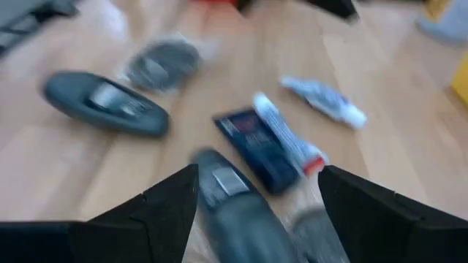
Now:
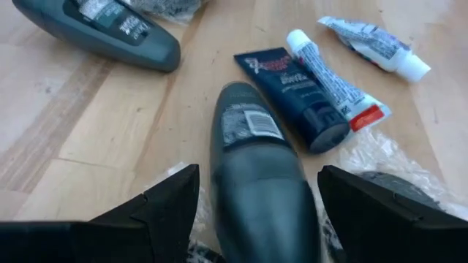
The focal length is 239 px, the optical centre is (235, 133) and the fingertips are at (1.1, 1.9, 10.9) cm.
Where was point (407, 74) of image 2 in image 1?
[351, 123]
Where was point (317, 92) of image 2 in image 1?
[274, 148]
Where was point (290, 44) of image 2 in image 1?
[256, 107]
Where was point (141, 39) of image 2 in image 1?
[140, 116]
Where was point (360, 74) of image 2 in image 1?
[315, 124]
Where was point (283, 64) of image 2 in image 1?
[250, 124]
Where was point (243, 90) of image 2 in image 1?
[214, 156]
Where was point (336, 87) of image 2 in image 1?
[290, 142]
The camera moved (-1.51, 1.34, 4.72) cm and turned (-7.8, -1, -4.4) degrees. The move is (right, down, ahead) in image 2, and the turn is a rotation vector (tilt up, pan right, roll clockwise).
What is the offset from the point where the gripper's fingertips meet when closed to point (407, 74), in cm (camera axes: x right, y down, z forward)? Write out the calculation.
Same point in image 1: (351, 123)
Lens distortion: small
Corrected for the turn = (351, 123) rotated by (7.8, 1, 4.4) degrees = (359, 99)
Disparity in x = 359 - 407 = -48 px
Pixels from centre = 359 - 235 = 124 px
Depth = (focal length * move right - pixels from centre * move ahead) / disparity = (239 * (-1.51) - 124 * 4.72) / (-48) = (-360.89 - 585.28) / (-48) = -946.17 / (-48) = 19.7 cm
Right of the camera ≈ 14.4 cm
Down from the camera ≈ -4.9 cm
Offset = (right, down, depth) - fingertips = (14.4, -4.9, 19.7) - (1.1, 1.9, 10.9) = (13.3, -6.8, 8.8) cm
Between the fingers? no
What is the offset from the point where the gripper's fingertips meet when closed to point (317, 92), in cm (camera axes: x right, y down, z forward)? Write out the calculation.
Same point in image 1: (274, 148)
Lens distortion: small
Corrected for the turn = (274, 148) rotated by (7.8, 1, 4.4) degrees = (278, 119)
Disparity in x = 278 - 317 = -39 px
Pixels from centre = 278 - 235 = 43 px
Depth = (focal length * move right - pixels from centre * move ahead) / disparity = (239 * (-1.51) - 43 * 4.72) / (-39) = (-360.89 - 202.96) / (-39) = -563.85 / (-39) = 14.5 cm
Right of the camera = (x - centre x) * depth / focal length = (317 - 235) * 14.5 / 239 = 5.0 cm
Down from the camera = (y - centre y) * depth / focal length = (92 - 133) * 14.5 / 239 = -2.5 cm
Offset = (right, down, depth) - fingertips = (5.0, -2.5, 14.5) - (1.1, 1.9, 10.9) = (3.9, -4.4, 3.6) cm
Between the fingers? no
